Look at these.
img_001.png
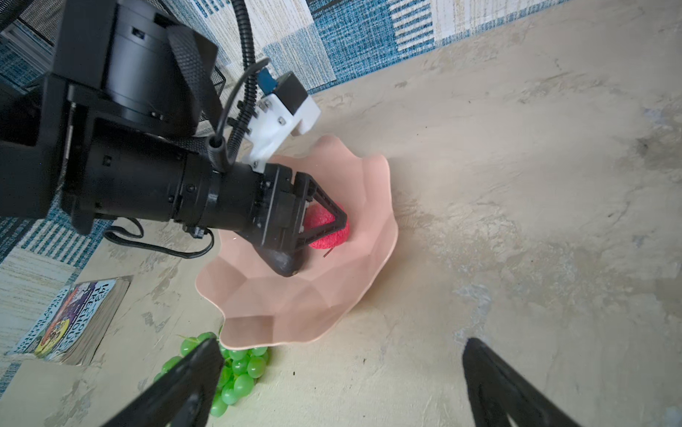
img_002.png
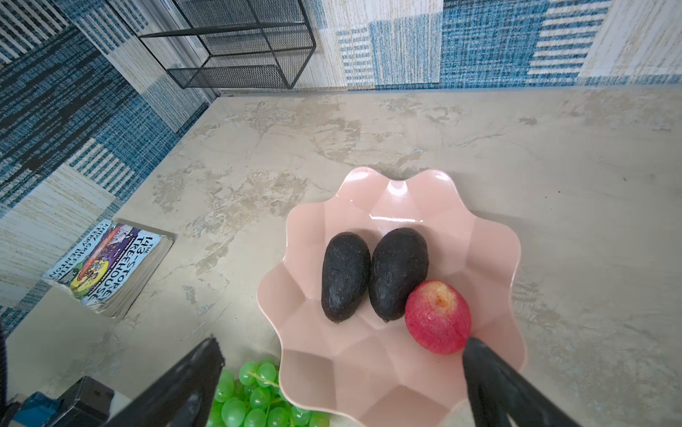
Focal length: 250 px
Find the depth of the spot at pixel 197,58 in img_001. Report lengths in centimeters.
14.6 centimeters
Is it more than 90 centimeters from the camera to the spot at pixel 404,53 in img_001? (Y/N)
N
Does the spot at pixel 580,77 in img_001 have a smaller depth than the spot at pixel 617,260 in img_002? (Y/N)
N
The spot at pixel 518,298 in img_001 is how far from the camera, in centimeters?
21.8 centimeters
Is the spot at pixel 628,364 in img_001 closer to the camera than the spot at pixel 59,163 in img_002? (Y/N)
Y
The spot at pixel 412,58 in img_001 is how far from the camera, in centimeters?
47.0 centimeters
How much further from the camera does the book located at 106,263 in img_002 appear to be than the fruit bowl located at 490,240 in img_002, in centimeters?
17.7 centimeters
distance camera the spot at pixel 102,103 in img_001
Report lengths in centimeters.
13.7 centimeters
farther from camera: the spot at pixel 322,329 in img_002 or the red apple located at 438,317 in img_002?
the spot at pixel 322,329 in img_002
